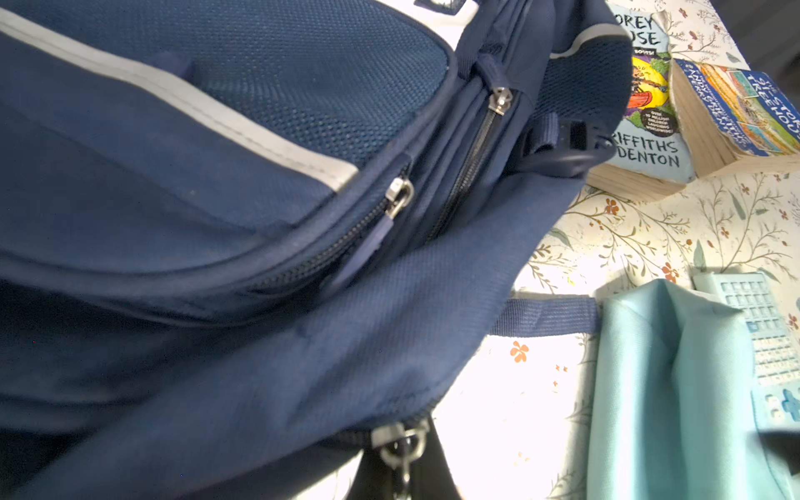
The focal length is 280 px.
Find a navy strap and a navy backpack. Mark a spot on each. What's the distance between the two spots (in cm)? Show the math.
Navy strap: pixel (565, 315), depth ≈ 19.8 cm
Navy backpack: pixel (290, 181), depth ≈ 7.7 cm
Gap in the image plane ≈ 15.9 cm
Depth gap = 19.8 - 7.7 = 12.1 cm
Distance = sqrt(gap in the image plane^2 + depth gap^2) = sqrt(15.9^2 + 12.1^2) = 20.0 cm
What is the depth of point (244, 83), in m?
0.090
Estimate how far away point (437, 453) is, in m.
0.069
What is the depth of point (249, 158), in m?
0.079
